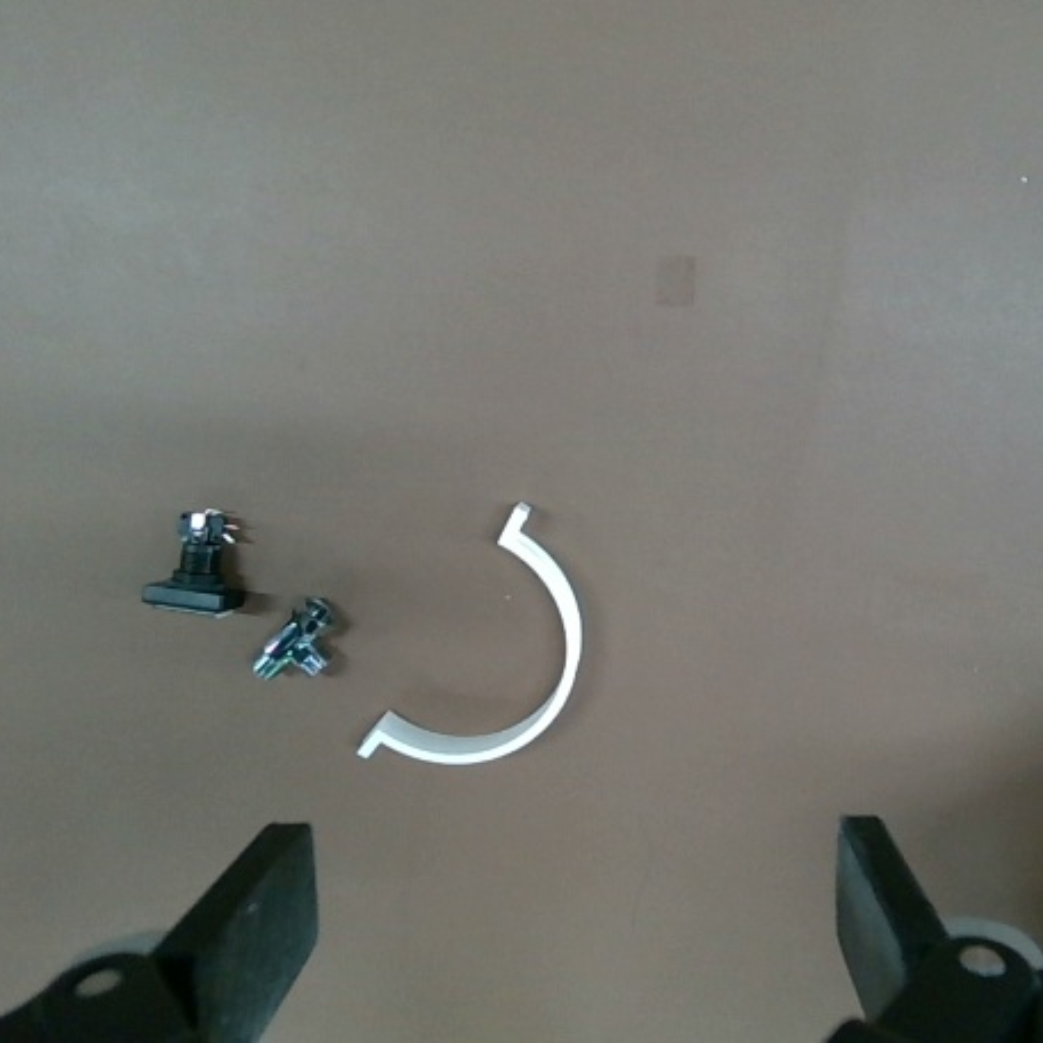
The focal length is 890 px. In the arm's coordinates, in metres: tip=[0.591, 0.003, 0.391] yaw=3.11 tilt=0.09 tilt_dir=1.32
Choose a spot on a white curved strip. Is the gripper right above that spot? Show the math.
White curved strip: at (393, 733)
Spot straight below the gripper: (633, 491)
Offset right in the image ≈ -0.159 m
Offset up in the image ≈ -0.154 m
Image right, in the arm's axes = (cos(yaw), sin(yaw)) = (cos(3.11), sin(3.11)) = (-1.000, 0.032)
Image up, in the arm's axes = (-sin(yaw), cos(yaw)) = (-0.032, -1.000)
Move = offset right × image right + offset up × image up = -0.159 × (-1.000, 0.032) + (-0.154) × (-0.032, -1.000) = (0.164, 0.149) m
Target = tip + move = (0.591, 0.003) + (0.164, 0.149) = (0.755, 0.152) m
Distance to move = √(0.164² + 0.149²) = 0.222 m
Lined up (within 0.02 m)? 0.222 ≥ 0.02, so no
